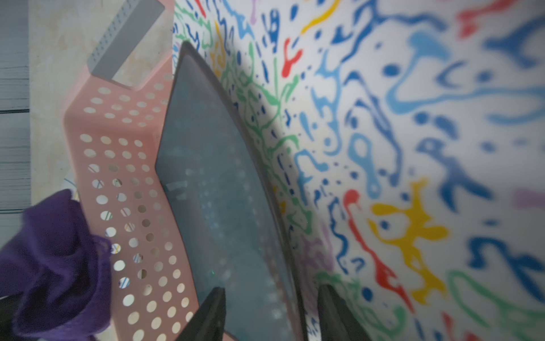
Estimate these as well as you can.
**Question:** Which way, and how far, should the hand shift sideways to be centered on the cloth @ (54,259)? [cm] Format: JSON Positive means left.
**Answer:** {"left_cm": 16.4}

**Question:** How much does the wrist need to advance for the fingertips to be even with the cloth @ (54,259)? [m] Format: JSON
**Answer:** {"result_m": 0.040}

